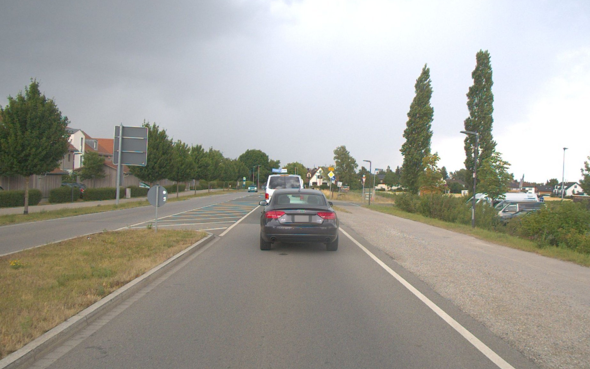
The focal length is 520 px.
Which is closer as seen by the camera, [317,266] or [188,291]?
[188,291]

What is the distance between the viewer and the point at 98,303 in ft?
20.4

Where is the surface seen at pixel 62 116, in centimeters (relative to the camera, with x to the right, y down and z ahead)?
(-1297, -361, 2898)

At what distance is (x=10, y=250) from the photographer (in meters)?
11.7

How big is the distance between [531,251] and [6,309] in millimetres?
13515

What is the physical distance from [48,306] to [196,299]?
70.8 inches

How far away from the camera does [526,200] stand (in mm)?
38444

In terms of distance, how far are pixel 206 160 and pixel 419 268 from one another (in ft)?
221

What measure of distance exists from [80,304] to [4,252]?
259 inches

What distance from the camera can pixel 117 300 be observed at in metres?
6.43

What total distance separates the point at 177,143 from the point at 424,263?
56443 millimetres

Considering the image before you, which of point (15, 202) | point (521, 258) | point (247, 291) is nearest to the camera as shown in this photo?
point (247, 291)

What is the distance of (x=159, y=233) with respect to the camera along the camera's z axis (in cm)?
1473

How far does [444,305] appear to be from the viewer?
6572 millimetres

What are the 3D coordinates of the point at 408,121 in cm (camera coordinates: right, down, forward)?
(1308, -690, 5952)

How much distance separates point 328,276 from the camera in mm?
8667

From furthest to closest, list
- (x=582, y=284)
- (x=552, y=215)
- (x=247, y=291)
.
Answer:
(x=552, y=215), (x=582, y=284), (x=247, y=291)

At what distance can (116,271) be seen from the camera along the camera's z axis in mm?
8299

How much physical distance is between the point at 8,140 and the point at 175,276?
2362cm

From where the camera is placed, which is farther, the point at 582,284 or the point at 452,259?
the point at 452,259

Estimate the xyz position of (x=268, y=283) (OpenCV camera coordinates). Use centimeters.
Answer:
(-41, 144, 795)

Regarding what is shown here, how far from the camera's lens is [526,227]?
2238 cm

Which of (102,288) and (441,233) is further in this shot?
(441,233)
